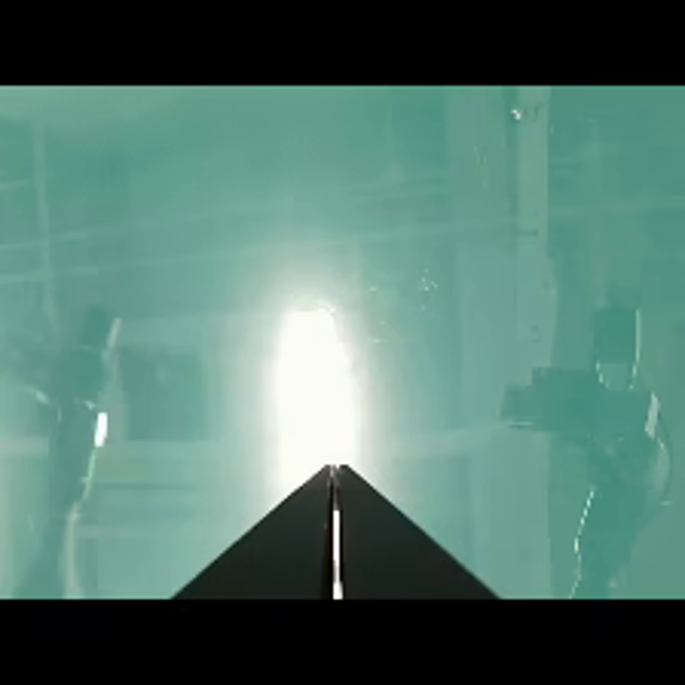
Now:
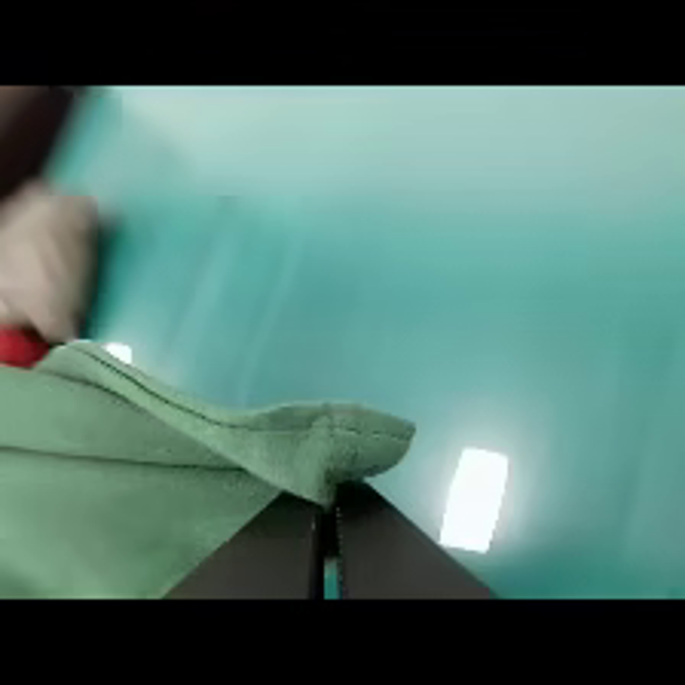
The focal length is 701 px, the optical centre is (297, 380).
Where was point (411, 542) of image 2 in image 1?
on the gripper
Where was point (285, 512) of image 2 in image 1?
on the gripper
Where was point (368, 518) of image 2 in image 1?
on the gripper
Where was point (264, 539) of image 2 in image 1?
on the gripper
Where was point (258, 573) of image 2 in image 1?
on the gripper
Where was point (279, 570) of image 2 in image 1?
on the gripper
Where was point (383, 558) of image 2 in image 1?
on the gripper
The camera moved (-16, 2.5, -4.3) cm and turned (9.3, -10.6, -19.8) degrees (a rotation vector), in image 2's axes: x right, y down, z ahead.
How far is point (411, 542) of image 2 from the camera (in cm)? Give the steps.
Same point in image 1: it moves with the camera, so can't triangulate
Depth ≈ 12.3 cm
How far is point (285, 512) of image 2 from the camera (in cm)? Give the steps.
Same point in image 1: it moves with the camera, so can't triangulate
Depth ≈ 13.8 cm
